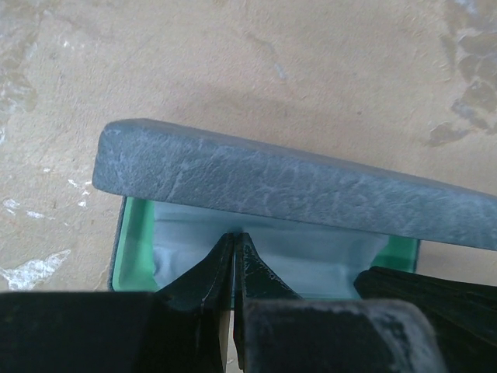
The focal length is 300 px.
Input: For the next grasp on the grey-blue case at (295, 183), shift left or shift right?
Output: right
